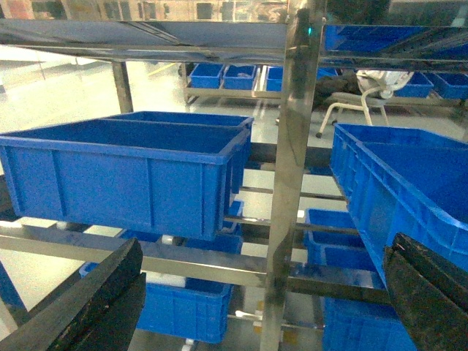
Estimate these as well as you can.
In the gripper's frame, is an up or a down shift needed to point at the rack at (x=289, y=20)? up
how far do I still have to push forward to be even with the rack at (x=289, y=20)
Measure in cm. 28.2 cm
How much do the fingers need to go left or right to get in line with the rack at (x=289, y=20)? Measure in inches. right by 1.8 in
